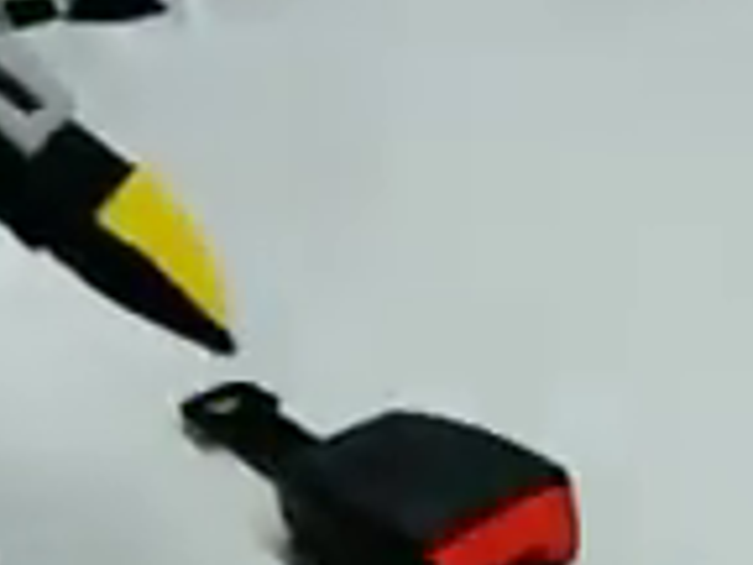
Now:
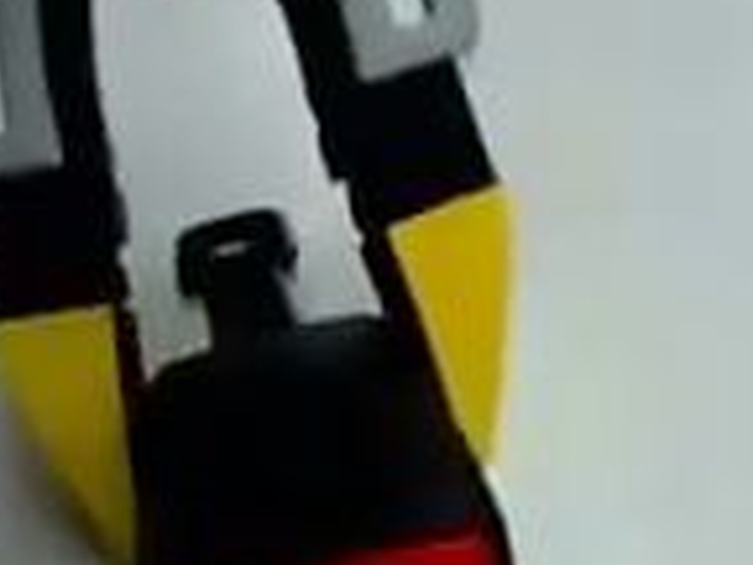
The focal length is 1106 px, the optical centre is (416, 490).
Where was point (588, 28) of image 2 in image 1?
[380, 237]
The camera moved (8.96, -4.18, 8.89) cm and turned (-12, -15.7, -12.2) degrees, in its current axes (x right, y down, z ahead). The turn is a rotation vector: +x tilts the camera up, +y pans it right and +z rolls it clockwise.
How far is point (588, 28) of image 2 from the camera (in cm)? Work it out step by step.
Same point in image 1: (380, 237)
Lens distortion: too large to triangulate
Depth by eye ≈ 35.8 cm
